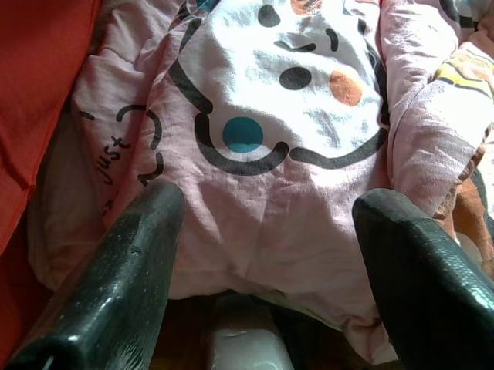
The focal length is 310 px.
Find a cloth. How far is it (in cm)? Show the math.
Position in the image: (263, 105)
Edges: (72, 100), (451, 188)
Apparent size = sqrt((451 - 72)**2 + (188 - 100)**2) = 389 px
Real size ~ 26.8 cm
Depth = focal length * real size / apparent size = 310 * 26.8 / 389 = 21.4 cm
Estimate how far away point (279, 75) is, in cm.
22.4
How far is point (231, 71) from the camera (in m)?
0.21
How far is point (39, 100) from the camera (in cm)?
19.4
